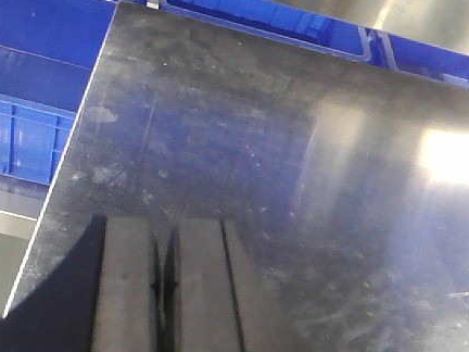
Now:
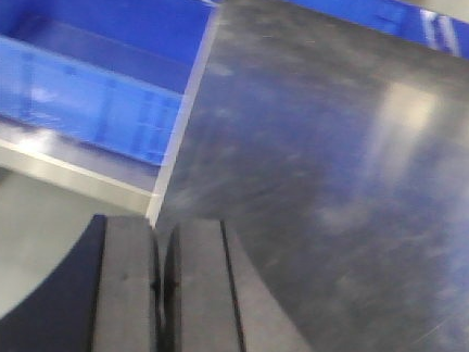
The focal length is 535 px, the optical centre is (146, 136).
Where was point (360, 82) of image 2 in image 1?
[273, 111]
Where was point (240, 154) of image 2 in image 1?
hidden
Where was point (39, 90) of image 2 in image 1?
out of view
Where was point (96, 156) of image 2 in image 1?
[8, 190]
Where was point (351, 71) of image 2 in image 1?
[261, 98]
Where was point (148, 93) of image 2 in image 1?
[57, 118]
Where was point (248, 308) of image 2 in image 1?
on the gripper
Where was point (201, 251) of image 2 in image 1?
on the gripper
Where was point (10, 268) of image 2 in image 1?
out of view
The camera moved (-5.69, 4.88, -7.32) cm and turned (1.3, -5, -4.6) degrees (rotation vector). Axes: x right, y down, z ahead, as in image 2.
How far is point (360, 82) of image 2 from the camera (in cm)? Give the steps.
Match in image 1: (273, 111)
Lens distortion: small
Corrected for the turn = (273, 111) rotated by (-1.3, 5, 4.6) degrees = (325, 135)
Shift in y = 135 − 82 = 53 px
Pixels from centre = 135 − 136 = -1 px
Depth = (focal length × move down − pixels from centre × move ahead) / shift = (535 × 4.88 − (-1) × (-7.32)) / 53 = (2610.8 − 7.32) / 53 = 2603.48 / 53 = 49.1 cm
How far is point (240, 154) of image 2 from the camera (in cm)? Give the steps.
Match in image 1: hidden, so can't triangulate
Depth ≈ 38.7 cm
